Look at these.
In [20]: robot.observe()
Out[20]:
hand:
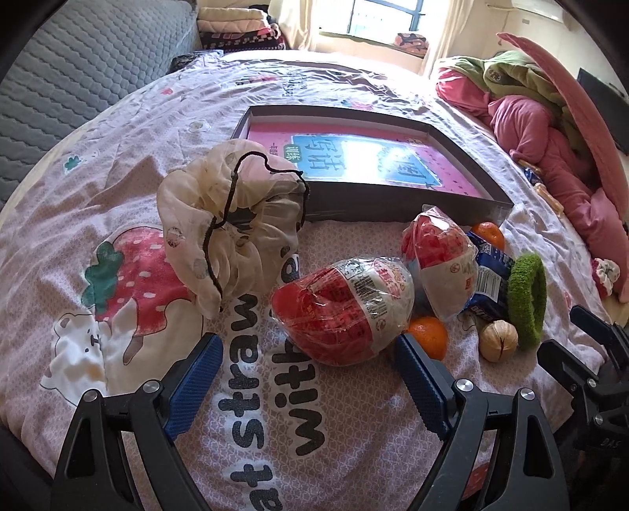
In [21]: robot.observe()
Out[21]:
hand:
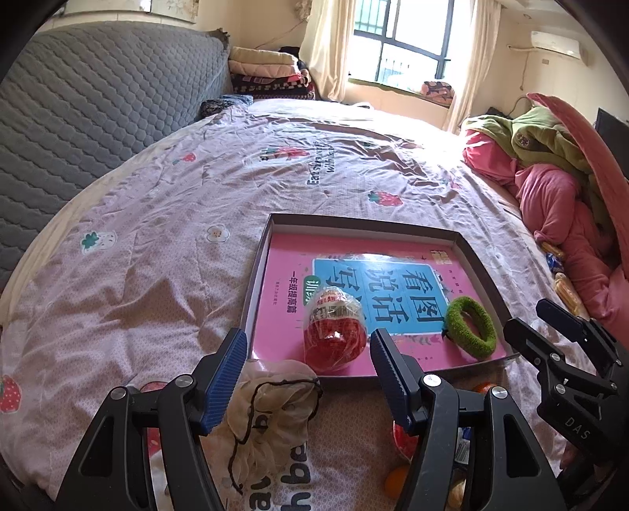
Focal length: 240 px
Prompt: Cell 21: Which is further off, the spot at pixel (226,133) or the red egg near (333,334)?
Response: spot at pixel (226,133)

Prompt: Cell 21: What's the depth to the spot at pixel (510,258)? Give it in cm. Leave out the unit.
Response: 36.9

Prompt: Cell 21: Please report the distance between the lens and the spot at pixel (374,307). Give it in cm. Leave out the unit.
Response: 25.8

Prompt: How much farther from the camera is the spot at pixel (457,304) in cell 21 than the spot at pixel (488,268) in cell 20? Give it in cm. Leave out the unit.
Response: 9.0

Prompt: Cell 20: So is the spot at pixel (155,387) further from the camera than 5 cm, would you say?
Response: yes

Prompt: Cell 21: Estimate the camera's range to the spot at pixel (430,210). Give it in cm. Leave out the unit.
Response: 45.0

